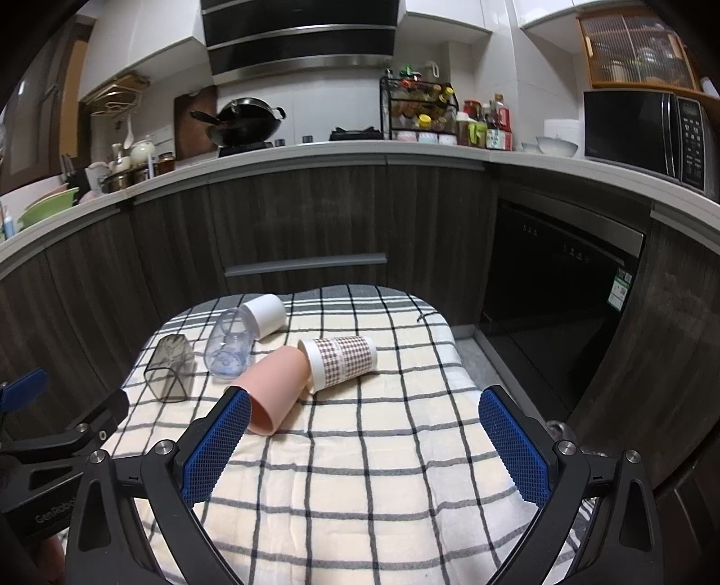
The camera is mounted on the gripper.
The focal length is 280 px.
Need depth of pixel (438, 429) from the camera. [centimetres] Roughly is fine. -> 30
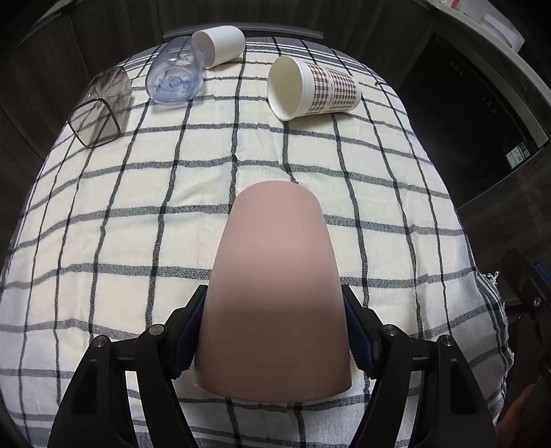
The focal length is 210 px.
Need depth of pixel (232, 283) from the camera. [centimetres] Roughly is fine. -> 8
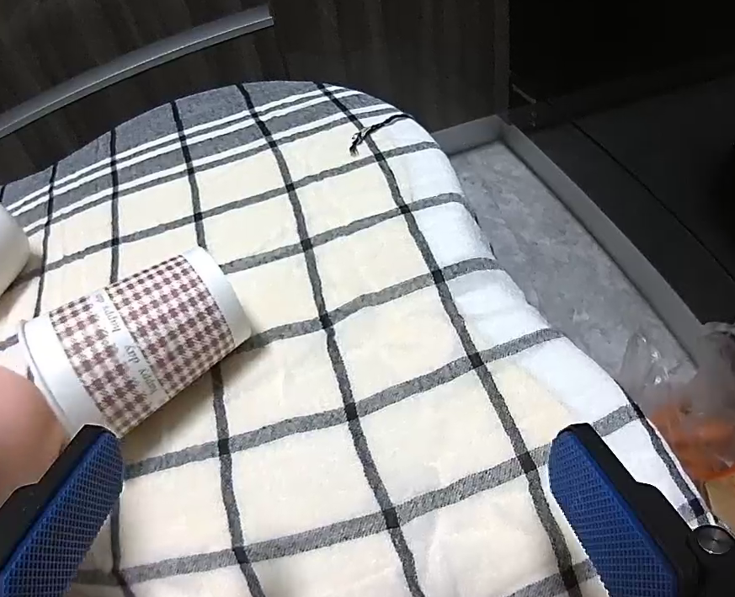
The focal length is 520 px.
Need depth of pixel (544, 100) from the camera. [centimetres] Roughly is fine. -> 84
